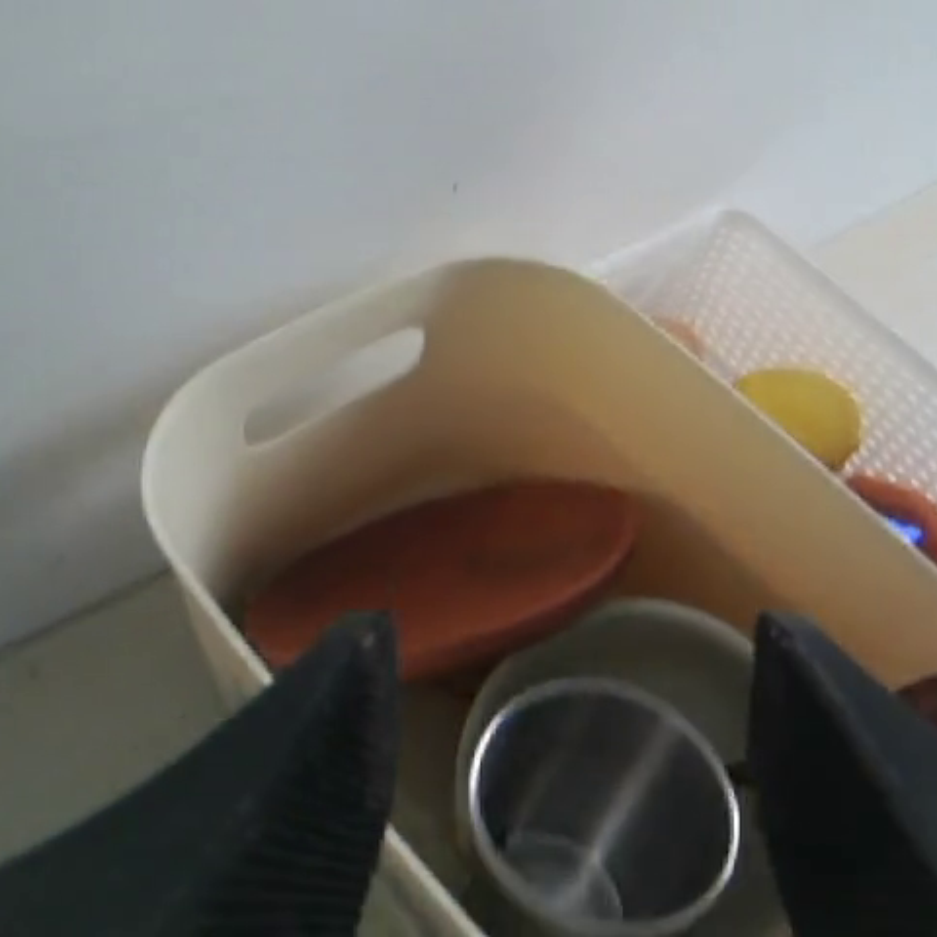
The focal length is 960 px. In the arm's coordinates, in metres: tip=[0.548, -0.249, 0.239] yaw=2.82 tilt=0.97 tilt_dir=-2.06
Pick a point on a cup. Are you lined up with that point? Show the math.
Cup: at (606, 822)
Where the gripper would land if it went straight down: below the image
Offset right in the image ~ 0.065 m
Offset up in the image ~ 0.031 m
Image right, in the arm's axes = (cos(yaw), sin(yaw)) = (cos(2.82), sin(2.82)) = (-0.949, 0.316)
Image up, in the arm's axes = (-sin(yaw), cos(yaw)) = (-0.316, -0.949)
Move = offset right * image right + offset up * image up = 0.065 * (-0.949, 0.316) + 0.031 * (-0.316, -0.949) = (-0.071, -0.009) m
New position = tip + move = (0.548, -0.249) + (-0.071, -0.009) = (0.477, -0.258) m
Length of the move = sqrt((-0.071)**2 + (-0.009)**2) = 0.072 m
Lined up (within 0.02 m)? 0.072 >= 0.02, so no
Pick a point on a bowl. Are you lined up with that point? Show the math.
Bowl: at (684, 641)
Where the gripper would land if it went straight down: below the image
Offset right in the image ~ 0.088 m
Offset up in the image ~ 0.087 m
Image right, in the arm's axes = (cos(yaw), sin(yaw)) = (cos(2.82), sin(2.82)) = (-0.949, 0.316)
Image up, in the arm's axes = (-sin(yaw), cos(yaw)) = (-0.316, -0.949)
Move = offset right * image right + offset up * image up = 0.088 * (-0.949, 0.316) + 0.087 * (-0.316, -0.949) = (-0.111, -0.055) m
New position = tip + move = (0.548, -0.249) + (-0.111, -0.055) = (0.437, -0.304) m
Length of the move = sqrt((-0.111)**2 + (-0.055)**2) = 0.124 m
Lined up (within 0.02 m)? 0.124 >= 0.02, so no
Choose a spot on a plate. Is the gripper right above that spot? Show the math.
Plate: at (442, 567)
Where the gripper would land if it went straight down: below the image
Offset right in the image ~ 0.002 m
Offset up in the image ~ 0.117 m
Image right, in the arm's axes = (cos(yaw), sin(yaw)) = (cos(2.82), sin(2.82)) = (-0.949, 0.316)
Image up, in the arm's axes = (-sin(yaw), cos(yaw)) = (-0.316, -0.949)
Move = offset right * image right + offset up * image up = 0.002 * (-0.949, 0.316) + 0.117 * (-0.316, -0.949) = (-0.039, -0.110) m
New position = tip + move = (0.548, -0.249) + (-0.039, -0.110) = (0.509, -0.359) m
Length of the move = sqrt((-0.039)**2 + (-0.110)**2) = 0.117 m
Lined up (within 0.02 m)? 0.117 >= 0.02, so no
